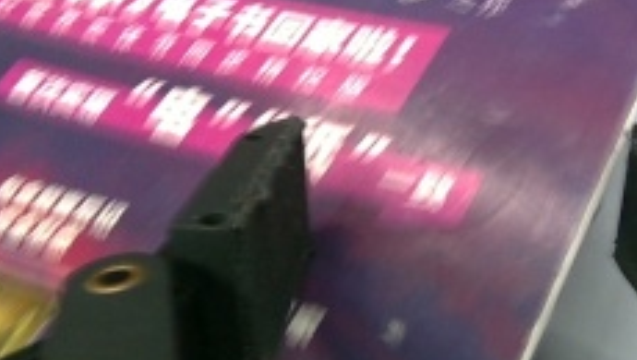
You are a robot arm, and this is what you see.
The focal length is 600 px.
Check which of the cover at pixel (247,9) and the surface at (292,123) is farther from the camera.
The cover at pixel (247,9) is further away.
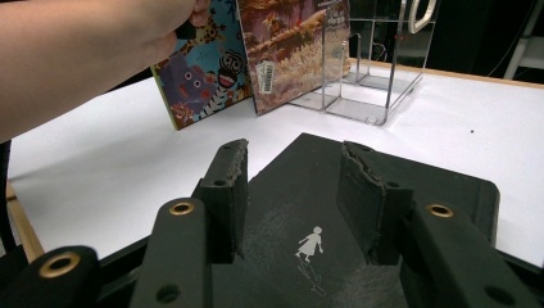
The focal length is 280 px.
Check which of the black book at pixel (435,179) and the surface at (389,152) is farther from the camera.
The surface at (389,152) is further away.
